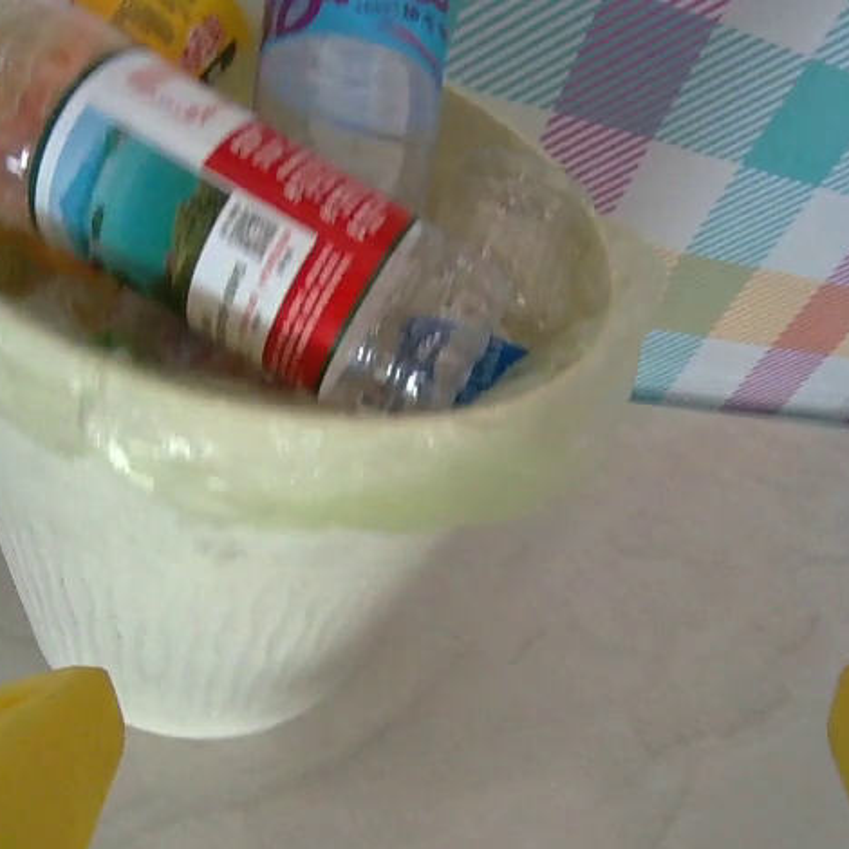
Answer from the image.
Only counting the approach direction, the bin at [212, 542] is forward of the fingertip plane by 0.12 metres.
Only counting the approach direction, the bottle at [58, 125] is forward of the fingertip plane by 0.14 metres.
In this image, the bottle at [58, 125] sits on the gripper's left.
With respect to the gripper tips, the lateral displacement of the bin is 0.08 metres to the left.
